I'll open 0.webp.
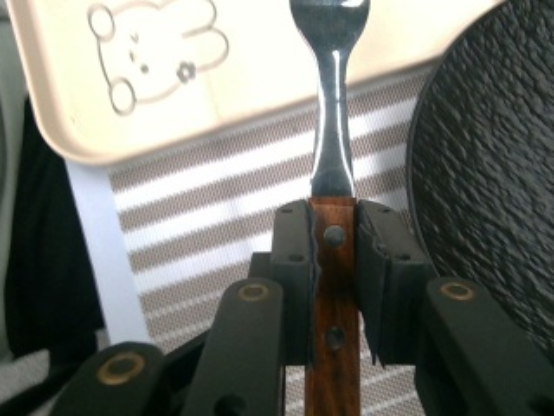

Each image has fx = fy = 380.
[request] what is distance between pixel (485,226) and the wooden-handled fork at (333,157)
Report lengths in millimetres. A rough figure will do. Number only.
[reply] 129
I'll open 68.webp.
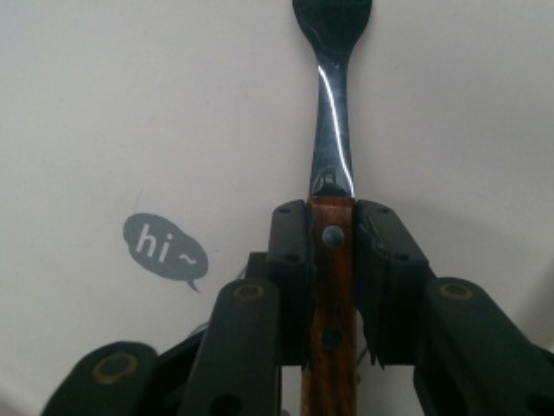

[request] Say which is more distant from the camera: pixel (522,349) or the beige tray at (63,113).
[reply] beige tray at (63,113)
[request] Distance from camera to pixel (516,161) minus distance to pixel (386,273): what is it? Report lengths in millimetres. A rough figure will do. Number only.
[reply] 38
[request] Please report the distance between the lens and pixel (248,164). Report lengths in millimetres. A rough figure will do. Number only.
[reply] 124
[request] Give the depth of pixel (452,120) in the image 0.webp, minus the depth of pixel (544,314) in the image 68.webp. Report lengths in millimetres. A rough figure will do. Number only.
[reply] 75
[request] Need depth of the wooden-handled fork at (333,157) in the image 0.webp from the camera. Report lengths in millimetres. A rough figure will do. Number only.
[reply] 91
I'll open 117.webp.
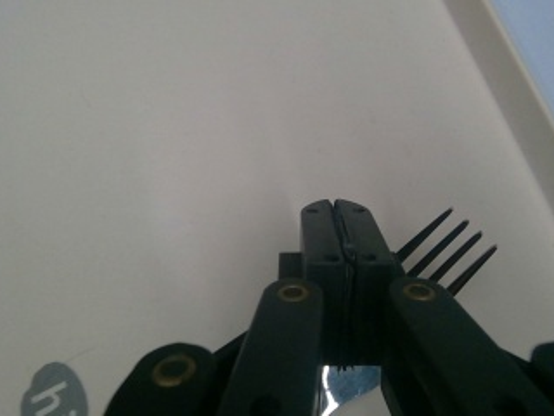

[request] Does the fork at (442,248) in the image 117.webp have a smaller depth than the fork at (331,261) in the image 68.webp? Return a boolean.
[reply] false
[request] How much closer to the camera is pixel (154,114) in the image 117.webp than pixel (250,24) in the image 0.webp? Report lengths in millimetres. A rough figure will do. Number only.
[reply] 74
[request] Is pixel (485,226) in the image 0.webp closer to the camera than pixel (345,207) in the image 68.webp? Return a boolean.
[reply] false
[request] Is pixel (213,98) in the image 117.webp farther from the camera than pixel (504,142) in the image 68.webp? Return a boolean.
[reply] true
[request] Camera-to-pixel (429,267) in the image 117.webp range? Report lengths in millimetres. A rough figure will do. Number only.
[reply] 125
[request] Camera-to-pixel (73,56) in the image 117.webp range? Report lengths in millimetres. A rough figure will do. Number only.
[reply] 147
